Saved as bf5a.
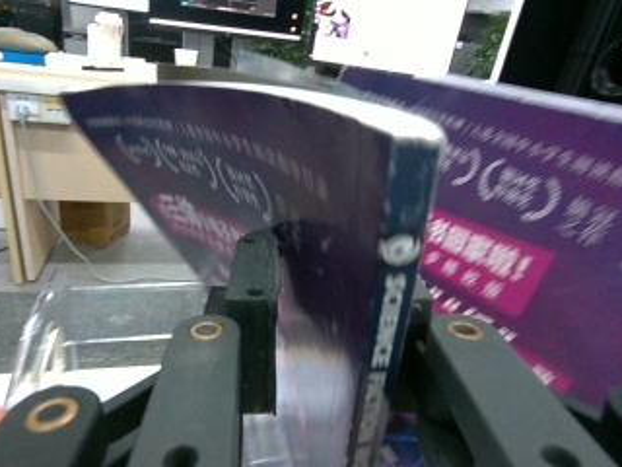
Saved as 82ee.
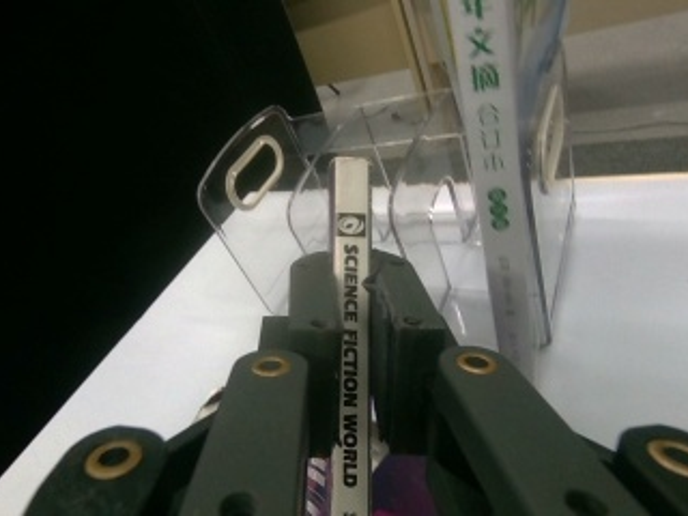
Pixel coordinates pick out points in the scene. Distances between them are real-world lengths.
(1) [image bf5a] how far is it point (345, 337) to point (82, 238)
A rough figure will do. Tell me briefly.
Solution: Roughly 6 ft.
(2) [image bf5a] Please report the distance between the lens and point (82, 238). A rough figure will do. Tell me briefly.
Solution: 6 ft from the camera.
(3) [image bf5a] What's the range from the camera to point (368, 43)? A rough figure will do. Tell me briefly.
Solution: Roughly 6 ft from the viewpoint.
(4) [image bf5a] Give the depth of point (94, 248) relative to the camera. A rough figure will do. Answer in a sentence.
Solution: Its depth is about 6 ft.
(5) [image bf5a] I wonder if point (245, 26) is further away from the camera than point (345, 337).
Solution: yes
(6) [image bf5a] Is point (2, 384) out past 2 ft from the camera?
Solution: no
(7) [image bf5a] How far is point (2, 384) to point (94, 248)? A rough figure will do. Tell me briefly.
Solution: ~5 ft
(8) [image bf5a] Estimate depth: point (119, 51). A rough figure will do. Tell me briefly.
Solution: Estimated at 5 ft.
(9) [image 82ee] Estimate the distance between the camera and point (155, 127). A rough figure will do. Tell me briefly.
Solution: Approximately 5 ft.
